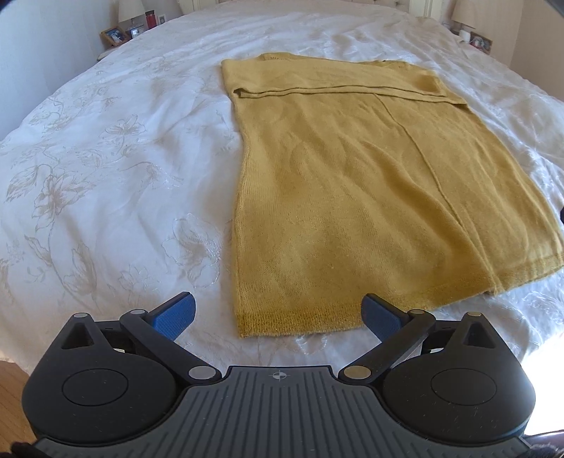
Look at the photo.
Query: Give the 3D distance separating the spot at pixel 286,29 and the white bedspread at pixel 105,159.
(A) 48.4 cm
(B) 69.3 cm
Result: (B) 69.3 cm
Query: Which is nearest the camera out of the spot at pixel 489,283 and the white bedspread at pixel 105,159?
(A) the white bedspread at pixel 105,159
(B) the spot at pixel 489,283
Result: (B) the spot at pixel 489,283
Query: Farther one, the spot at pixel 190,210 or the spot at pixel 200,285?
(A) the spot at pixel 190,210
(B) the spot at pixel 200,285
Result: (A) the spot at pixel 190,210
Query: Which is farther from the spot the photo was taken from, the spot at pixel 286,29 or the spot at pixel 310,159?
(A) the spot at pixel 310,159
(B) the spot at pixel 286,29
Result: (B) the spot at pixel 286,29
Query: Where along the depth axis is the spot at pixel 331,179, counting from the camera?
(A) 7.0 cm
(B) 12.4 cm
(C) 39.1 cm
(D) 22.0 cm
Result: (D) 22.0 cm
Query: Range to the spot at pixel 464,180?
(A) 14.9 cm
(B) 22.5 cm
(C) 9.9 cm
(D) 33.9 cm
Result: (B) 22.5 cm
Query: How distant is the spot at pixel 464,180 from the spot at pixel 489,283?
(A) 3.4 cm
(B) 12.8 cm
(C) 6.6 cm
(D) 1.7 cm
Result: (B) 12.8 cm
